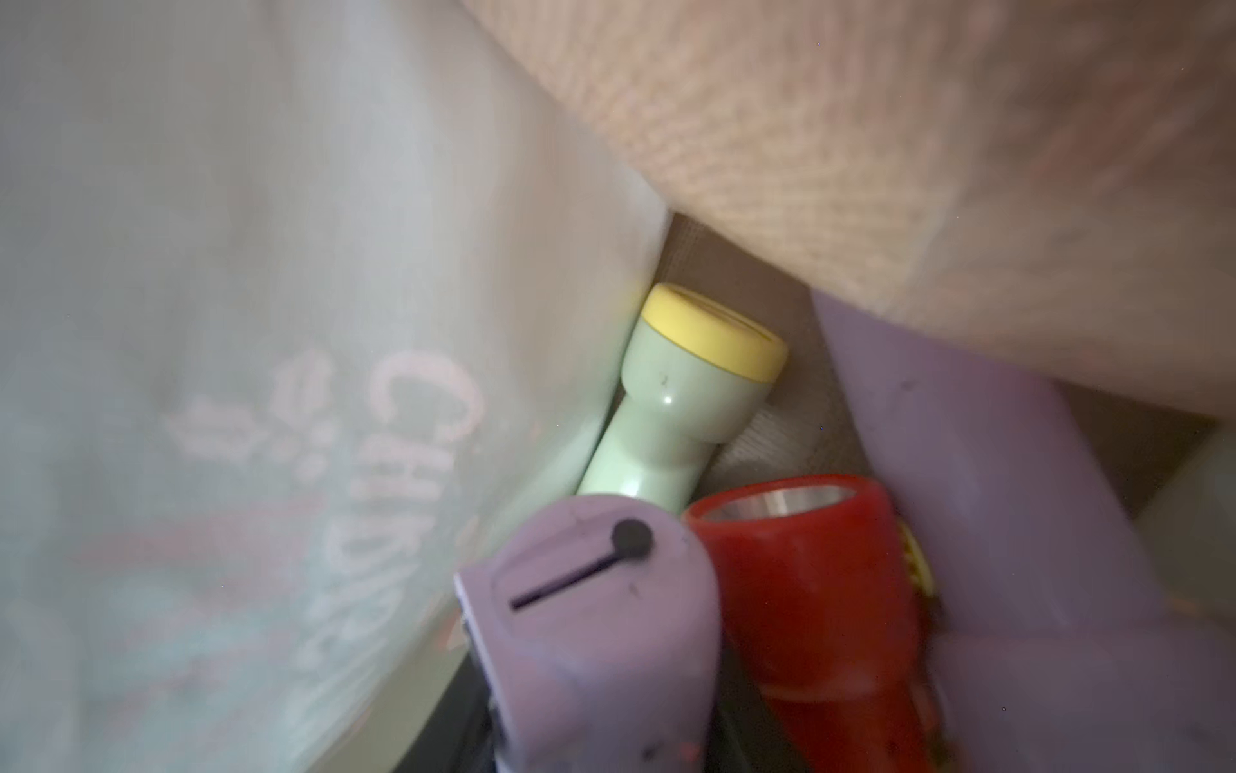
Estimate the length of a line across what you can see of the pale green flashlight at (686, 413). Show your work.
Actual size: about 3.9 cm
Opposite edges: (622, 387), (737, 434)
Size in pixels = sqrt((737 - 622)^2 + (434 - 387)^2) = 124 px
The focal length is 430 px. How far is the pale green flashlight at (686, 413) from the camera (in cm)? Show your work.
Depth = focal length * actual size / size in pixels = 430 * 3.9 / 124 = 13.5 cm
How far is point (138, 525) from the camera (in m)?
0.062
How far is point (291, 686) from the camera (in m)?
0.097
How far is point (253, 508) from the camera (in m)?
0.074
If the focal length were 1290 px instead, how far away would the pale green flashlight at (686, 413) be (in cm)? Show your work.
Depth = focal length * actual size / size in pixels = 1290 * 3.9 / 124 = 40.6 cm
